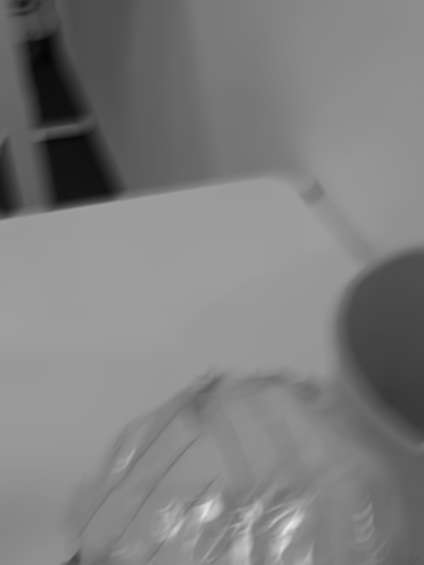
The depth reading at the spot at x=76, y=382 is 59.5 cm.
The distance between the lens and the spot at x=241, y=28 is 98.4 cm.
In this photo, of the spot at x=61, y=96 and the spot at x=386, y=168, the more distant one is the spot at x=61, y=96.
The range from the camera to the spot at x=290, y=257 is 74.5 cm.
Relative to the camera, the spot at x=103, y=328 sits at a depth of 65.2 cm.
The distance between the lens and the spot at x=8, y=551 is 46.6 cm.
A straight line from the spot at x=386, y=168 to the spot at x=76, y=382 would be 35.7 cm long.
